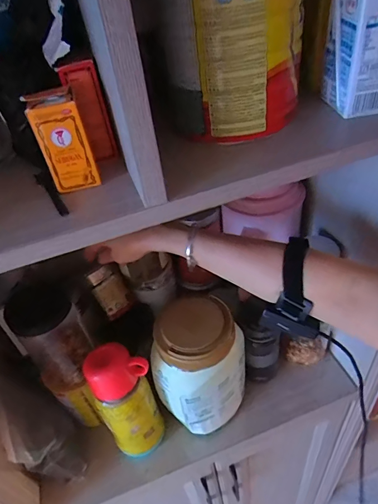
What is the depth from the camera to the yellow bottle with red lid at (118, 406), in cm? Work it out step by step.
Edge pixels: (106, 343), (147, 454)
Physical size across the view ≈ 16.7 cm
Apparent size = √((147 - 106)² + (454 - 343)²) = 118 px
Focal length ≈ 370 px
Distance = focal length · physical size / apparent size = 370 · 16.7 / 118 = 52.4 cm
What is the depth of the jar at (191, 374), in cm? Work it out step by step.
Edge pixels: (198, 295), (199, 435)
Physical size across the view ≈ 20.5 cm
Apparent size = √((199 - 198)² + (435 - 295)²) = 140 px
Distance = focal length · physical size / apparent size = 370 · 20.5 / 140 = 54.2 cm
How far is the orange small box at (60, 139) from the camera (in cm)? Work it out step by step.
Edge pixels: (44, 91), (77, 190)
Physical size across the view ≈ 8.2 cm
Apparent size = √((77 - 44)² + (190 - 91)²) = 104 px
Distance = focal length · physical size / apparent size = 370 · 8.2 / 104 = 29.2 cm
